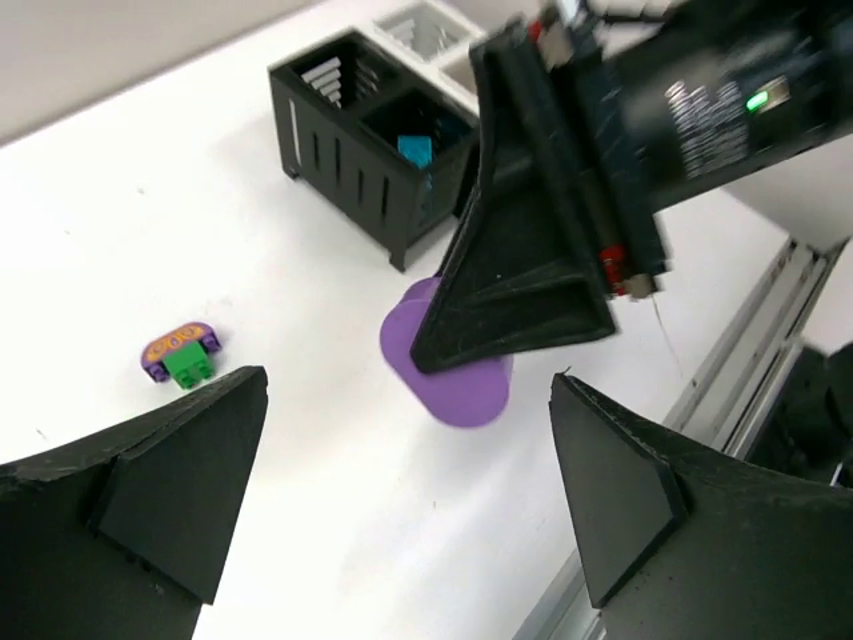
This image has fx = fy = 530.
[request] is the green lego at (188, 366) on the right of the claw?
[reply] no
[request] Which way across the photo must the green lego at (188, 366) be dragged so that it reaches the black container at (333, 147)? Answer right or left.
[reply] right
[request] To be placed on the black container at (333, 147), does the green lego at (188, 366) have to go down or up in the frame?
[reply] up
